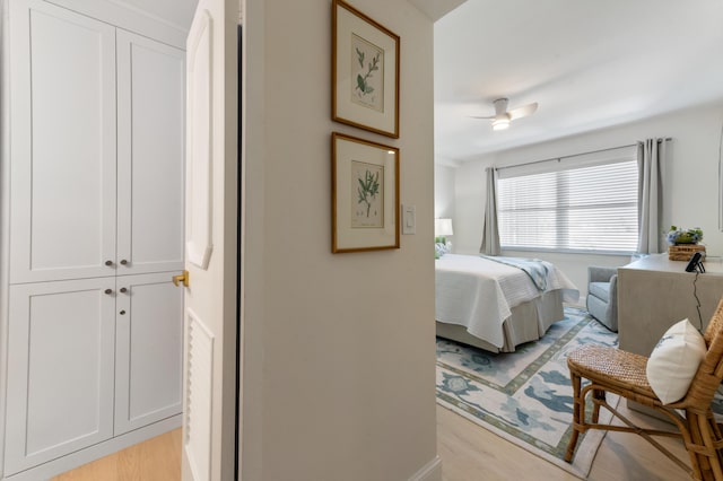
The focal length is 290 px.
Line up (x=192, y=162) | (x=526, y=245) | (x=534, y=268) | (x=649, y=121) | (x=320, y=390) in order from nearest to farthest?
(x=320, y=390) → (x=192, y=162) → (x=534, y=268) → (x=649, y=121) → (x=526, y=245)

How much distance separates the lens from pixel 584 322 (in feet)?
11.6

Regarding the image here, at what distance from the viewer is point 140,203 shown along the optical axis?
5.28ft

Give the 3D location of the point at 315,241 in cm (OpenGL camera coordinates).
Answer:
(-15, 0, -95)

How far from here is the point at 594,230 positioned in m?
4.21

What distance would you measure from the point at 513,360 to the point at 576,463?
1121 millimetres

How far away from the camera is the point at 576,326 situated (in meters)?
3.38

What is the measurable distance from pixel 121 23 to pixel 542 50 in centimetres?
279

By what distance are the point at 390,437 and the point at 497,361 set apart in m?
1.76

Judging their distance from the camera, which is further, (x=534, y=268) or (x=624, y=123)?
(x=624, y=123)

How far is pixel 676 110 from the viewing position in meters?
3.38

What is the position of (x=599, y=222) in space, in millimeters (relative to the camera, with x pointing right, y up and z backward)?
(3436, 253, -4168)

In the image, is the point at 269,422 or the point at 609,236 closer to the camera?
the point at 269,422

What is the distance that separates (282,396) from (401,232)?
729 millimetres

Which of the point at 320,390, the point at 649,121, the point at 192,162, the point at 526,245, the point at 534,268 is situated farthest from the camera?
the point at 526,245

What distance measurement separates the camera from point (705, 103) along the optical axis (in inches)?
125

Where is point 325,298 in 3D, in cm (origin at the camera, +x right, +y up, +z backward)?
(-12, -20, -97)

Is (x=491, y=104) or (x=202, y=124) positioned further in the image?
(x=491, y=104)

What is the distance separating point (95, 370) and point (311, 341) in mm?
1364

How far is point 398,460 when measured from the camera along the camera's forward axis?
1196 mm

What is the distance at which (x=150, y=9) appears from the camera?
5.13 feet

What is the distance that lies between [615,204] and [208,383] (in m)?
5.17

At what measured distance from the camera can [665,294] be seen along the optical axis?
1.73 m
